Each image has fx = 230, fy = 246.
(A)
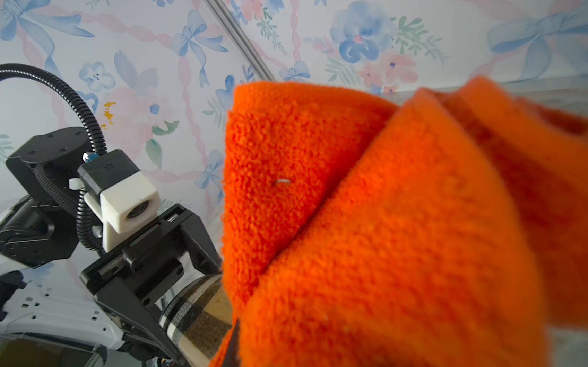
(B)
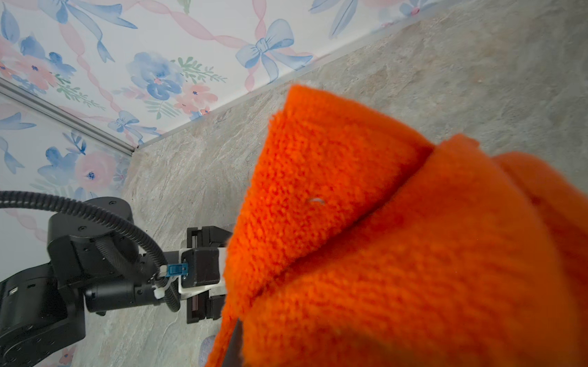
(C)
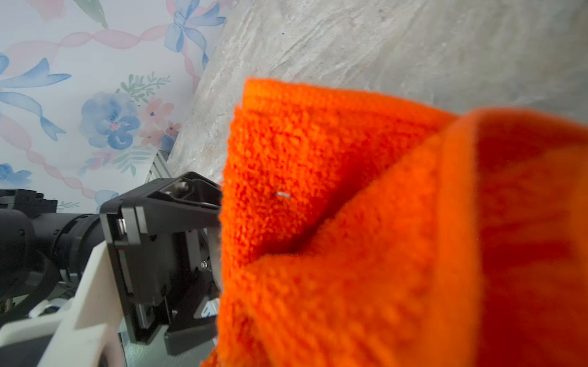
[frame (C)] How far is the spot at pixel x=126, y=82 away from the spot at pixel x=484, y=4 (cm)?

67.3

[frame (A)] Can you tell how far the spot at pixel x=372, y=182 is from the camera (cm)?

6.1

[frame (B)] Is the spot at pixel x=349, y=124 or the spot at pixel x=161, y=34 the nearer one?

spot at pixel x=349, y=124

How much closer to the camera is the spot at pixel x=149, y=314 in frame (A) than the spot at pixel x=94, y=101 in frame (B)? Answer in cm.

47.2

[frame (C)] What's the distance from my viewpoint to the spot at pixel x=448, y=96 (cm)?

28.7

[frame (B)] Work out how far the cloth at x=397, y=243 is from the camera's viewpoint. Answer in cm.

6.1

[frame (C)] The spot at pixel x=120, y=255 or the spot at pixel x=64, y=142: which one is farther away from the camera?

spot at pixel x=64, y=142

